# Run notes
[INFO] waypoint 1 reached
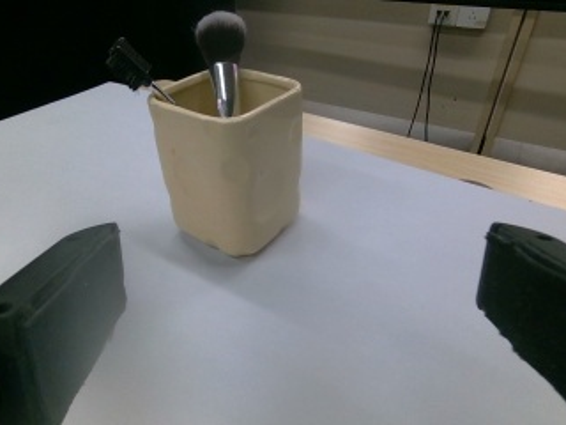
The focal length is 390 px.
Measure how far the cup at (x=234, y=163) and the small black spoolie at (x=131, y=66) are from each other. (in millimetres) roughly 84 millimeters
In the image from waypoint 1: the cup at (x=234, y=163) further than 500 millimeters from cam no
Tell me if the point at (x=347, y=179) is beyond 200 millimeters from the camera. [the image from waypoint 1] yes
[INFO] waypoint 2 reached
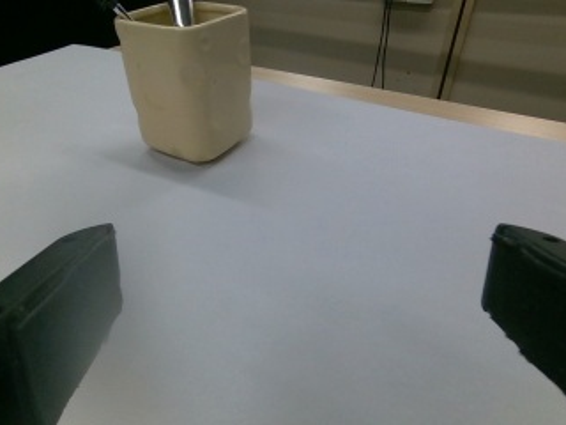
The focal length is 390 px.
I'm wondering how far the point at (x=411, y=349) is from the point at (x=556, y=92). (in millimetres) roughly 1441 millimeters
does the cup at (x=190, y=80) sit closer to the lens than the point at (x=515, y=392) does no
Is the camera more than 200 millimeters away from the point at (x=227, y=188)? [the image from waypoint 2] yes
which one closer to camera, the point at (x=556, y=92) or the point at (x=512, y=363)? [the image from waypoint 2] the point at (x=512, y=363)
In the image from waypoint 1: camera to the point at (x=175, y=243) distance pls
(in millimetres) roughly 291 millimeters
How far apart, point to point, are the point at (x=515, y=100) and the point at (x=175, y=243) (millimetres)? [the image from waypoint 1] roughly 1351 millimeters
